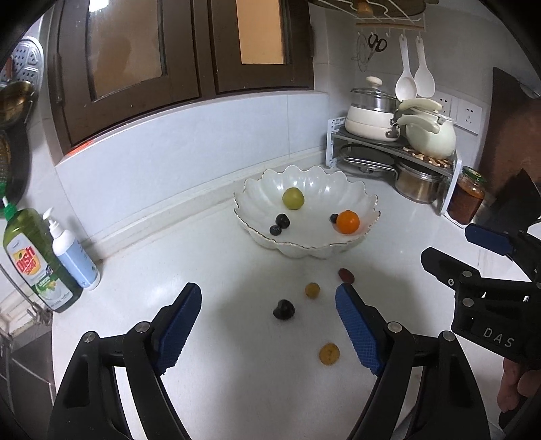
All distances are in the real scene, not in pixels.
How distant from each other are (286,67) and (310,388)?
2.441 ft

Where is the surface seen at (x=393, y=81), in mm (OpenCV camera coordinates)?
(369, -435, 410)

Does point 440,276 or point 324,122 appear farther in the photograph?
point 324,122

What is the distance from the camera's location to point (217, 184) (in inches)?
19.59

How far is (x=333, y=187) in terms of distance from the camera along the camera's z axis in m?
0.469

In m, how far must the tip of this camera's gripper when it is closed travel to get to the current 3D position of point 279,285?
0.193

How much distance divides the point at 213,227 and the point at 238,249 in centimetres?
9.6

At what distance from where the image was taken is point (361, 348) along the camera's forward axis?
2.83 inches

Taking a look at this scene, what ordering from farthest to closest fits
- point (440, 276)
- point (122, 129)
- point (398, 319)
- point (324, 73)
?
point (324, 73) > point (122, 129) > point (398, 319) > point (440, 276)

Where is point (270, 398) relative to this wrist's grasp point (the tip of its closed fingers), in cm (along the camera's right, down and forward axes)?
(0.3, 16.1, 5.3)

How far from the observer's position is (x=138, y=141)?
333mm

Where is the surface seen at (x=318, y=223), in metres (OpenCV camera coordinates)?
(0.103, -0.013, 0.416)

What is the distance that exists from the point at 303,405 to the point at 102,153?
0.522 meters

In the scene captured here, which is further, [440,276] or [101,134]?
[101,134]

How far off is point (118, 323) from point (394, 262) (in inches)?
19.62

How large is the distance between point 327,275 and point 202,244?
0.801ft

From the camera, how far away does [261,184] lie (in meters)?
0.467

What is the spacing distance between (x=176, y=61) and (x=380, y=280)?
0.619 metres

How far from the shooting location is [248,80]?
1.502 feet

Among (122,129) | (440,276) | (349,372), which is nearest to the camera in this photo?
(440,276)

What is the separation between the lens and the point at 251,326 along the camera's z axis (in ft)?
0.868

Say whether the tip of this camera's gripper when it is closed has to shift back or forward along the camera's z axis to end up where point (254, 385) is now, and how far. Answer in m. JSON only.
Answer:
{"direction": "forward", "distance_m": 0.068}

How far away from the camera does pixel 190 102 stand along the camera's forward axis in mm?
407

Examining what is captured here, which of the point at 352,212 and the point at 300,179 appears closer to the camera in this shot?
the point at 352,212

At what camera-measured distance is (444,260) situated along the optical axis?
10.1 cm

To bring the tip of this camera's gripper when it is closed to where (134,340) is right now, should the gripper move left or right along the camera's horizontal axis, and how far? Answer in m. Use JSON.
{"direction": "left", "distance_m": 0.051}

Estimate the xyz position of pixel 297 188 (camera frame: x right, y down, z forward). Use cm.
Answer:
(6.3, -9.0, 44.0)
